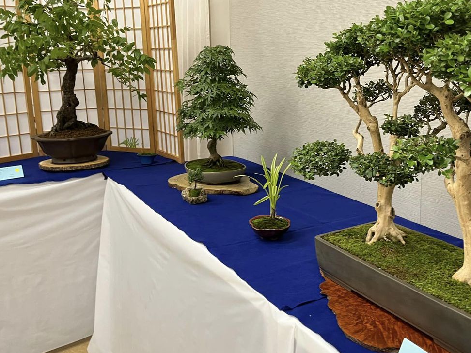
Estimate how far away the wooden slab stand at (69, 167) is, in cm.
228.9
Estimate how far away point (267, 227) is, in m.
1.428
